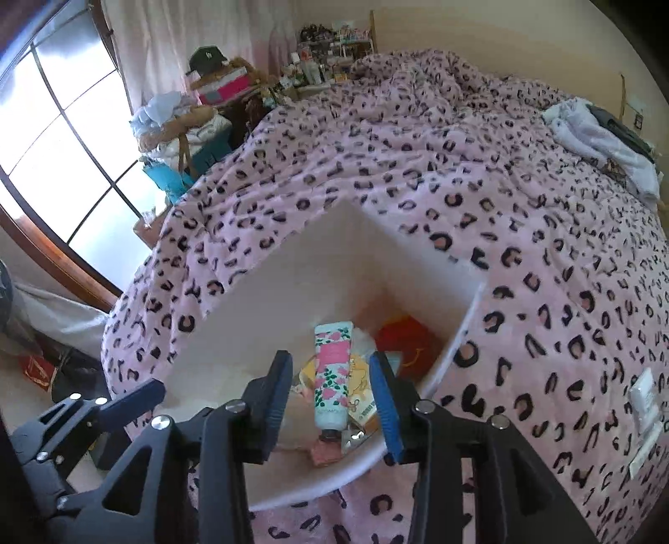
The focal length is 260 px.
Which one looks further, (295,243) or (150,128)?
(150,128)

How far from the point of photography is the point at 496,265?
1.048 feet

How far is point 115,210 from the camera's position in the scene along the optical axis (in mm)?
982

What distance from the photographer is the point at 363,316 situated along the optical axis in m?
0.28

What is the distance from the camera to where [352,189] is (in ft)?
1.53

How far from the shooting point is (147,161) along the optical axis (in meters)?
0.88

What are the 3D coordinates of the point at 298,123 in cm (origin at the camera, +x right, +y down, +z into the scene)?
(-9.3, -50.1, 66.1)

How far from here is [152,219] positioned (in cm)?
96.9

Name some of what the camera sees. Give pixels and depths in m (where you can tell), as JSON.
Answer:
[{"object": "floral hand-cream tube", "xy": [333, 377], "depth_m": 0.198}, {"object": "open white box", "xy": [293, 260], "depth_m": 0.170}, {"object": "small white packet", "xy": [644, 402]}]

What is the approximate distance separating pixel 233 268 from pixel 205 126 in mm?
836

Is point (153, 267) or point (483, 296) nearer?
point (483, 296)

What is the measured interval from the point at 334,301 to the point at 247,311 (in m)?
0.09

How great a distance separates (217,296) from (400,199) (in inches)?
14.00

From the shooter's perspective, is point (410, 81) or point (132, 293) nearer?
point (132, 293)

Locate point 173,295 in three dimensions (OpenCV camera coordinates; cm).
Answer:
(-29.9, 1.2, 42.9)

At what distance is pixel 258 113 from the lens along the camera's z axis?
1.10 meters

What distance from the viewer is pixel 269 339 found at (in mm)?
203

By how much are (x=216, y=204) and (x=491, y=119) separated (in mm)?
824
